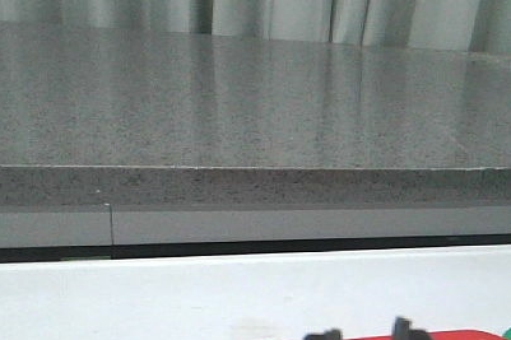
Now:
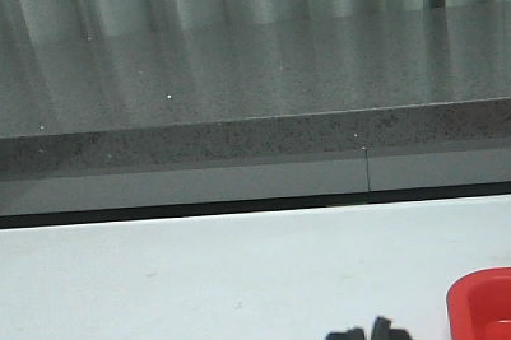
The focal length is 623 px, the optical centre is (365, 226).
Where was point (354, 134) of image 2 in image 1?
[97, 190]
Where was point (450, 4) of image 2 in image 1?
[217, 32]
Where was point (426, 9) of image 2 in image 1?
[191, 34]
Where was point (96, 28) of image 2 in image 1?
out of view
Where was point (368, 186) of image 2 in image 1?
[112, 240]
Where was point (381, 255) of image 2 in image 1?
[119, 323]
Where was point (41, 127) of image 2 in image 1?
out of view
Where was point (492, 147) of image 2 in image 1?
[242, 209]
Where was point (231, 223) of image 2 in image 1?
out of view
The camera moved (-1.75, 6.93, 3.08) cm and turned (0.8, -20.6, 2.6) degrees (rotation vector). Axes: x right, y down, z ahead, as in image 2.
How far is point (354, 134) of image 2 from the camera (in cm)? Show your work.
Match in image 1: (97, 190)
Lens distortion: small
With the camera's turn undone = (97, 190) rotated by (-0.8, 20.6, -2.6) degrees = (335, 208)
Shift in y = 208 − 134 = 74 px
Pixels from centre = 208 − 226 = -18 px
Depth = (focal length × move down − pixels from centre × move ahead) ÷ shift = (623 × 6.93 − (-18) × 3.08) ÷ 74 = (4317.39 − (-55.44)) ÷ 74 = 4372.83 ÷ 74 = 59.1 cm
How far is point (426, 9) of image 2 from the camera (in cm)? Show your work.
Match in image 1: (191, 34)
Lens distortion: small
With the camera's turn undone = (191, 34) rotated by (-0.8, 20.6, -2.6) degrees = (412, 53)
Shift in y = 53 − 9 = 44 px
Pixels from centre = 53 − 226 = -173 px
Depth = (focal length × move down − pixels from centre × move ahead) ÷ shift = (623 × 6.93 − (-173) × 3.08) ÷ 44 = (4317.39 − (-532.84)) ÷ 44 = 4850.23 ÷ 44 = 110.2 cm
